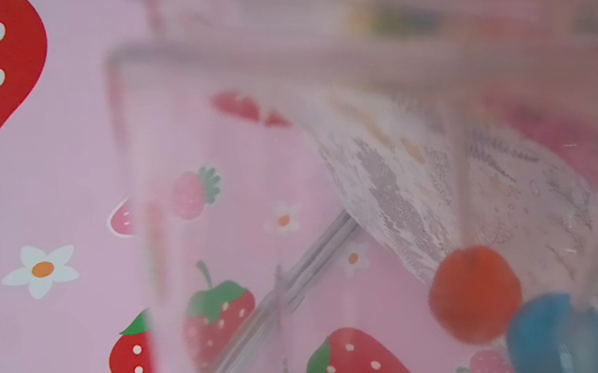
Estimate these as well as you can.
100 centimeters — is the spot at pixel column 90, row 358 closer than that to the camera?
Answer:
yes
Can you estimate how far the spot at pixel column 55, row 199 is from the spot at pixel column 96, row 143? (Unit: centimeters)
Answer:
6.4
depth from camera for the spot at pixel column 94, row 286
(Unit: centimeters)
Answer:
59.7
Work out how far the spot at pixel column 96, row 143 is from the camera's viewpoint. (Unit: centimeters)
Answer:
52.1
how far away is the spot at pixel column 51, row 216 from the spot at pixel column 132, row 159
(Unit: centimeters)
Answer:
8.7
